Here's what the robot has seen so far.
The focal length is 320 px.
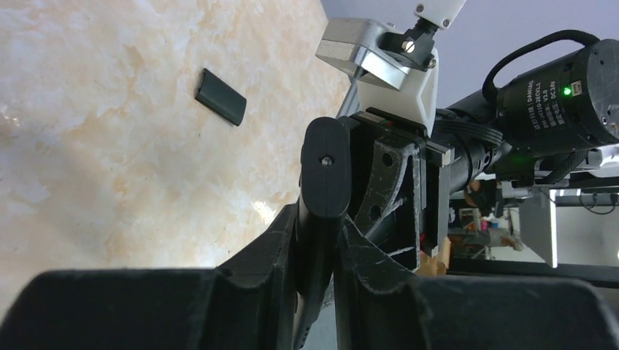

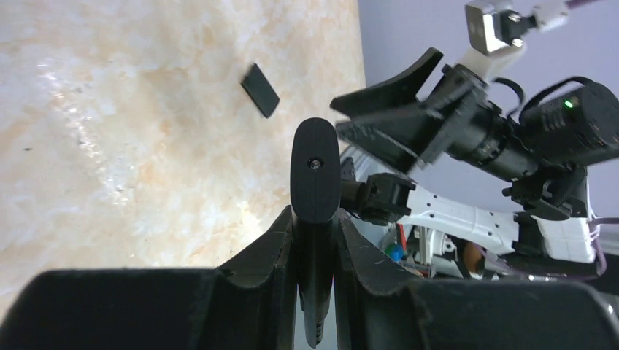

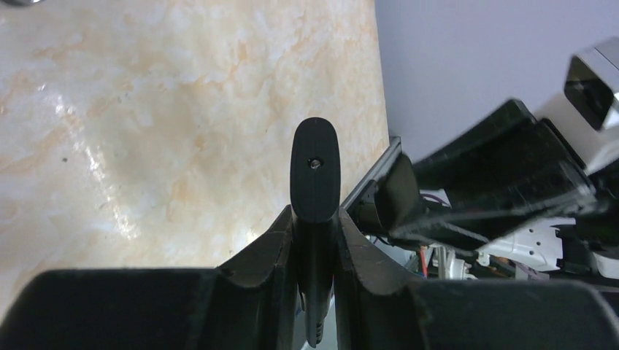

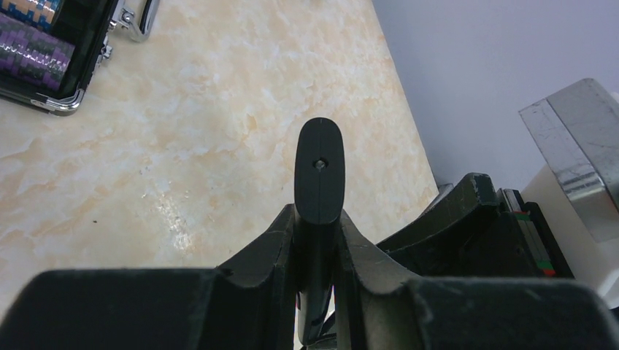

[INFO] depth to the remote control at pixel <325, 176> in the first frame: 4 in
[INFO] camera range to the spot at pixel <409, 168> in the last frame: 26 in
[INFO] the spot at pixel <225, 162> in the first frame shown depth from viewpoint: 14 in
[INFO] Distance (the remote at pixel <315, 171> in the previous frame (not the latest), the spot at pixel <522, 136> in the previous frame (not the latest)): 8 in
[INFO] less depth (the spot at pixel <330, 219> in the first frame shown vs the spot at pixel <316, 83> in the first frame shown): The spot at pixel <330, 219> in the first frame shown
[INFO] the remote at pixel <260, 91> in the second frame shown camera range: 16 in
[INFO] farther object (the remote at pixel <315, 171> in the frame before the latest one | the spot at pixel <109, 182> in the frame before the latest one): The spot at pixel <109, 182> in the frame before the latest one
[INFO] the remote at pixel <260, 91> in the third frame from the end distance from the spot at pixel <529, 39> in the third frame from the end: 21 in
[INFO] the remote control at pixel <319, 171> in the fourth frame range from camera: 4 in
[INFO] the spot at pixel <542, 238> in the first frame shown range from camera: 39 in
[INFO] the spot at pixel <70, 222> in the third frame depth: 8 in
